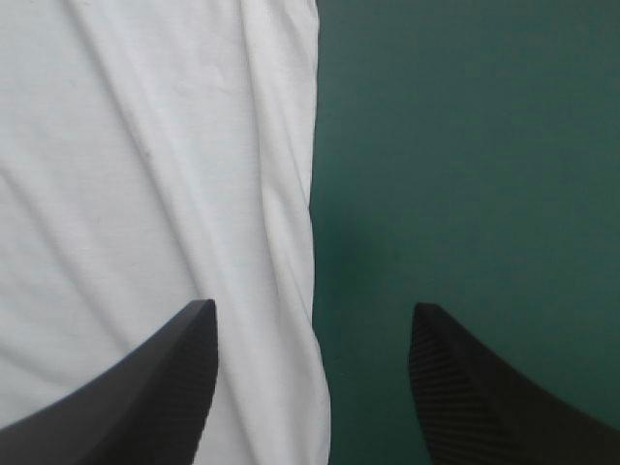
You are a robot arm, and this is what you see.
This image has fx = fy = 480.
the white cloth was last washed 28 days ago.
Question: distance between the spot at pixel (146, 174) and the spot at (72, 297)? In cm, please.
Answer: 8.9 centimetres

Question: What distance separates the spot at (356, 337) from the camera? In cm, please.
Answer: 29.6 centimetres

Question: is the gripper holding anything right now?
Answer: no, its fingers are open with nothing gripped between them.

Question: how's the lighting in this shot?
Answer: soft and a bit dim

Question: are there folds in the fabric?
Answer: yes, there are long folds running down it.

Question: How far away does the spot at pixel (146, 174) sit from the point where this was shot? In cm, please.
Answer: 29.8 centimetres

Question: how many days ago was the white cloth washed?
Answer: it was last washed 28 days ago.

